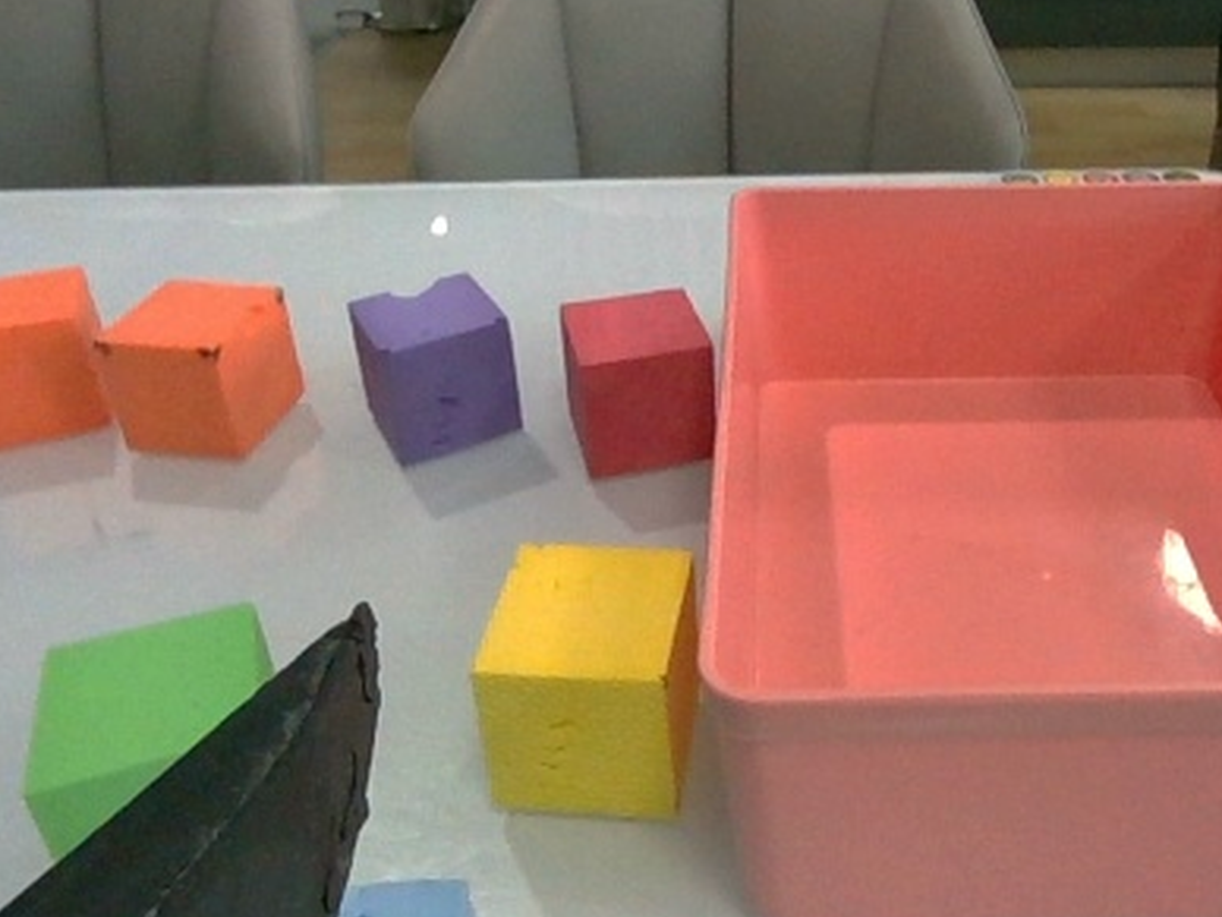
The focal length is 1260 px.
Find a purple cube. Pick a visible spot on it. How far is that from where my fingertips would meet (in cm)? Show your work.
Where the fingertips would meet: pixel (845, 637), depth ≈ 10.0 cm
Purple cube: pixel (439, 370), depth ≈ 56.6 cm
Ahead = object depth - fingertip depth = 56.6 - 10.0 = 46.6 cm
Right of the fingertips ≈ -14.7 cm
Down from the fingertips ≈ -1.6 cm
Straight-line distance = sqrt(ahead^2 + right^2 + down^2) = sqrt(46.6^2 + (-14.7)^2 + (-1.6)^2) = 48.9 cm
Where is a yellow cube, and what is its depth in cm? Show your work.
Position in the image: (587, 679)
Edge pixels: (580, 811), (591, 547)
Span in pixels = sqrt((591 - 580)^2 + (811 - 547)^2) = 264 px
Real span ≈ 8.5 cm
Depth = focal length * real span / span in pixels = 1260 * 8.5 / 264 = 40.6 cm
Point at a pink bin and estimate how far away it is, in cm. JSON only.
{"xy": [1097, 505], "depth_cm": 54.6}
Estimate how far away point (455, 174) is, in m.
1.00
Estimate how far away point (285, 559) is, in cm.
52.8
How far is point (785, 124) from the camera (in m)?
1.09
